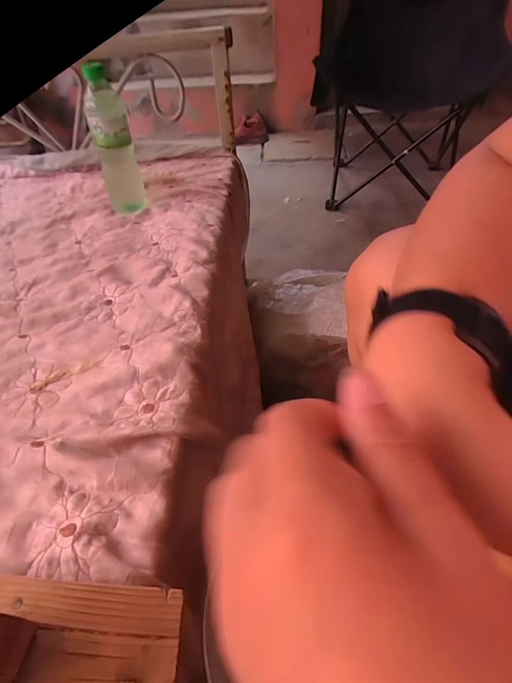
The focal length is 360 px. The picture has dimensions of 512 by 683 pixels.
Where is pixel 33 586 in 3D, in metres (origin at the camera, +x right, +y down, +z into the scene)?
(-0.143, 0.157, 0.234)

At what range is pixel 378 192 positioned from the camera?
122.0cm

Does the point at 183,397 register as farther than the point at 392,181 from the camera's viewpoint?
No

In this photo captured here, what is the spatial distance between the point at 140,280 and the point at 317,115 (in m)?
1.367

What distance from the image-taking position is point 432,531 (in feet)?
0.320

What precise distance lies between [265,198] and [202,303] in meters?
0.995

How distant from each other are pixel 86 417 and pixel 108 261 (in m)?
0.277

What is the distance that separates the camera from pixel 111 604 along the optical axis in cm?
22.7

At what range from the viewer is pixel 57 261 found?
0.553 metres

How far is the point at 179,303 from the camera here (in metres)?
0.458

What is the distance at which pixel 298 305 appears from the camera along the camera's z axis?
0.659 meters

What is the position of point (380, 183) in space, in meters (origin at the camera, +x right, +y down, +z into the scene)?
(0.411, -0.520, 1.205)

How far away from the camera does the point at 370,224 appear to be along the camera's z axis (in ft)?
4.164

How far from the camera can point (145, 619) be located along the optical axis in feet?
0.724

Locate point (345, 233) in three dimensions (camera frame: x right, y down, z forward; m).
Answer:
(0.309, -0.371, 1.251)

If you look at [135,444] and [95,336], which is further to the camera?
[95,336]

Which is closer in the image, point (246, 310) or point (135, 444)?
point (135, 444)

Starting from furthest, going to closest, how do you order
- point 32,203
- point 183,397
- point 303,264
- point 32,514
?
point 303,264, point 32,203, point 183,397, point 32,514

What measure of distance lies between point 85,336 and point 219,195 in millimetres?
379

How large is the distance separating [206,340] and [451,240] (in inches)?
11.28

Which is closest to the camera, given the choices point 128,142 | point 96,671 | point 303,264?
point 96,671

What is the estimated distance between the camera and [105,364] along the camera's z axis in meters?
0.406

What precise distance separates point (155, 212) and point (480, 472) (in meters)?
0.634
